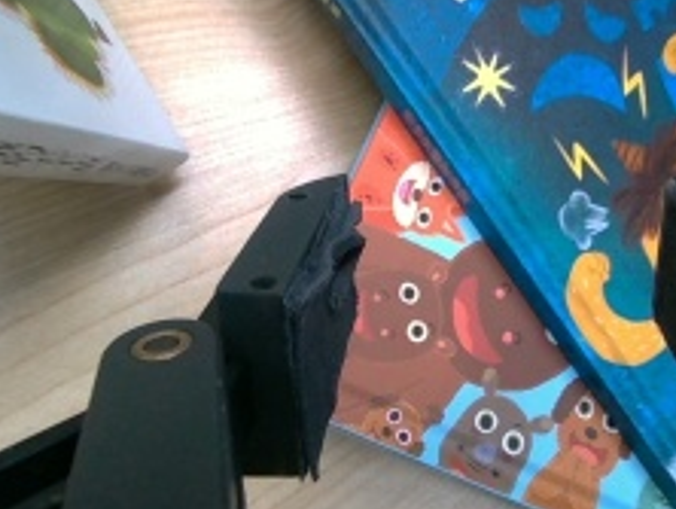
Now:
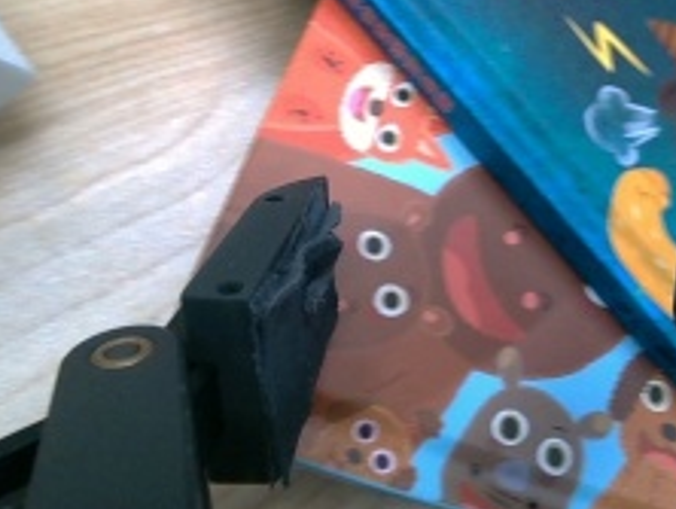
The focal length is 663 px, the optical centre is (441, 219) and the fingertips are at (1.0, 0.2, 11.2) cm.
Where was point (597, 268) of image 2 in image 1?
[555, 319]
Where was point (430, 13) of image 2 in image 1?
[460, 131]
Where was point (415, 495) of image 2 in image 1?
[422, 460]
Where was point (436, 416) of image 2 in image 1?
[440, 410]
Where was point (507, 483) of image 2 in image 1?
[480, 457]
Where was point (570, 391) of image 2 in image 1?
[528, 401]
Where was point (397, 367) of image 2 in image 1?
[417, 376]
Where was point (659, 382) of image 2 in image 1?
[587, 399]
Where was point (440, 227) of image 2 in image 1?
[453, 282]
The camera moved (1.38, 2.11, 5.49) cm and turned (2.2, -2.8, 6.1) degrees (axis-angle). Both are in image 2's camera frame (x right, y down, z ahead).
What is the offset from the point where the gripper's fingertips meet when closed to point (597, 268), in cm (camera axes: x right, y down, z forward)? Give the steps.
In image 1: (555, 319)
Lens distortion: small
Corrected for the turn = (555, 319) rotated by (-2.2, 2.8, -6.1) degrees = (601, 332)
Parallax in y = 332 − 268 = 64 px
Pixels from centre = 332 − 219 = 113 px
Depth = (focal length × move down − pixels from centre × move ahead) / parallax = (663 × 2.11 − 113 × 5.49) / 64 = (1398.93 − 620.37) / 64 = 778.56 / 64 = 12.2 cm
Right of the camera = (x − centre x) × depth / focal length = (597 − 441) × 12.2 / 663 = 2.9 cm
Down from the camera = (y − centre y) × depth / focal length = (268 − 219) × 12.2 / 663 = 0.9 cm
From the fingertips = (right, down, depth) − fingertips = (2.9, 0.9, 12.2) − (1.0, 0.2, 11.2) = (1.9, 0.7, 1.0) cm
Between the fingers? maybe
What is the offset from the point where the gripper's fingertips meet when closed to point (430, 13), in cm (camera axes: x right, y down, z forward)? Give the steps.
In image 1: (460, 131)
Lens distortion: small
Corrected for the turn = (460, 131) rotated by (-2.2, 2.8, -6.1) degrees = (484, 153)
Parallax in y = 153 − 13 = 140 px
Pixels from centre = 153 − 219 = -66 px
Depth = (focal length × move down − pixels from centre × move ahead) / parallax = (663 × 2.11 − (-66) × 5.49) / 140 = (1398.93 − (-362.34)) / 140 = 1761.27 / 140 = 12.6 cm
Right of the camera = (x − centre x) × depth / focal length = (430 − 441) × 12.6 / 663 = -0.2 cm
Down from the camera = (y − centre y) × depth / focal length = (13 − 219) × 12.6 / 663 = -3.9 cm
From the fingertips = (right, down, depth) − fingertips = (-0.2, -3.9, 12.6) − (1.0, 0.2, 11.2) = (-1.2, -4.1, 1.4) cm
Between the fingers? no
